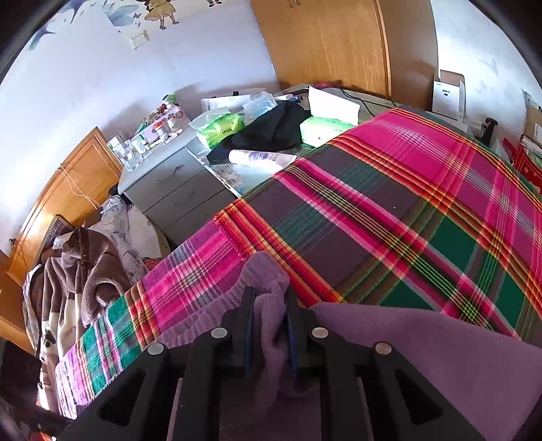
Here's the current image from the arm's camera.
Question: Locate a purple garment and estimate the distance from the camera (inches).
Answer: (423, 353), 3 inches

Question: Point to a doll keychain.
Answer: I don't see any doll keychain in this image.

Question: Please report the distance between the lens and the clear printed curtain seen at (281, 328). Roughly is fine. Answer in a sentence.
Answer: I can't tell, because I don't see any clear printed curtain.

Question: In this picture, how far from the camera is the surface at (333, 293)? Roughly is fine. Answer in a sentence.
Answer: The surface at (333, 293) lies at roughly 5 inches from the camera.

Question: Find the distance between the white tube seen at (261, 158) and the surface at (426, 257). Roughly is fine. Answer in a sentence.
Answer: The real-world distance between the white tube seen at (261, 158) and the surface at (426, 257) is approximately 15 inches.

